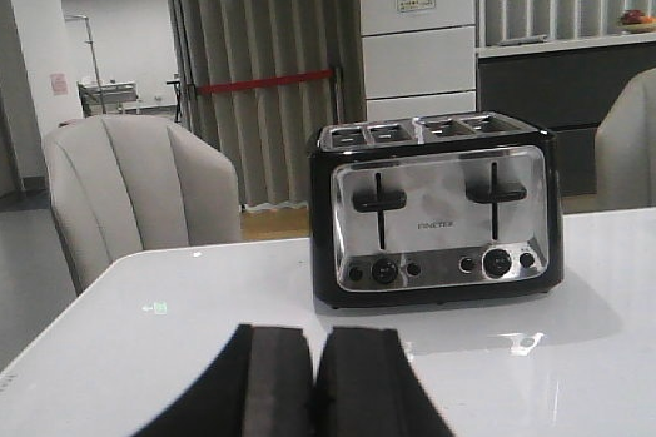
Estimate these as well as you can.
How far back from the lens is the toaster? 61.8 cm
Can the hand, opened 50 cm, get around the toaster? True or false? true
